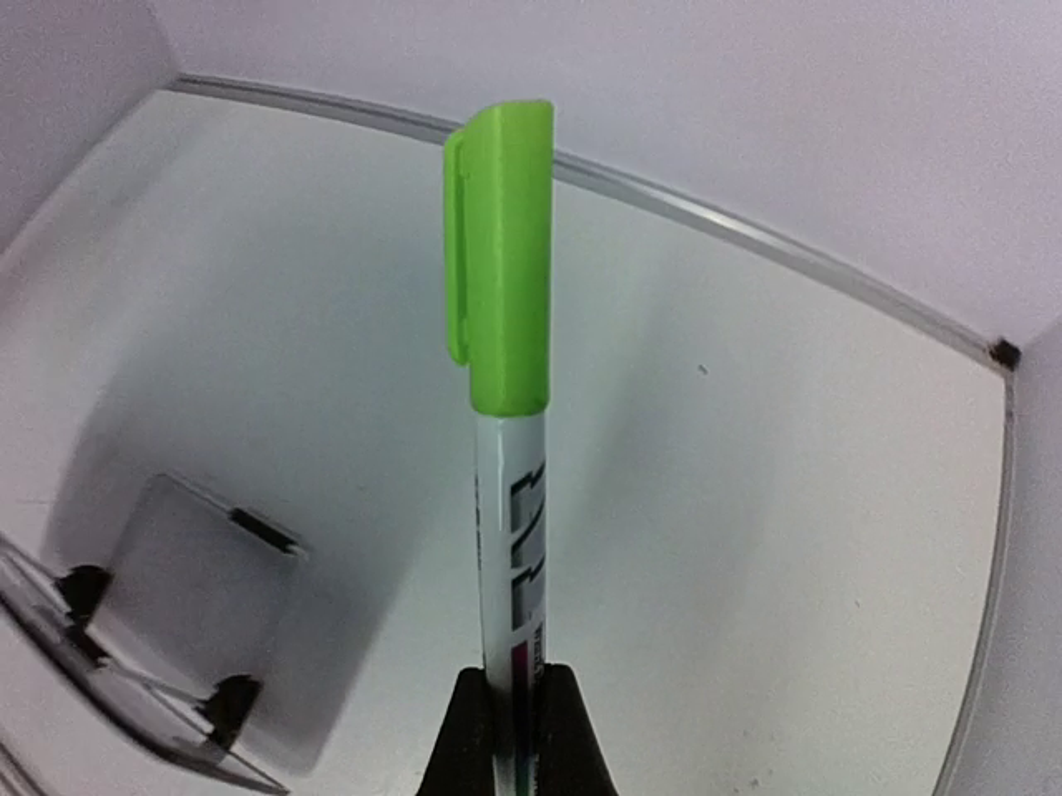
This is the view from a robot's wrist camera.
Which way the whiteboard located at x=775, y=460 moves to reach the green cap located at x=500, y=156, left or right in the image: left.
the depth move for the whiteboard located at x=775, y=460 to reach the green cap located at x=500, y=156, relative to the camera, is closer
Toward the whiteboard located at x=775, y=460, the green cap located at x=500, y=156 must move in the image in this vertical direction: down.
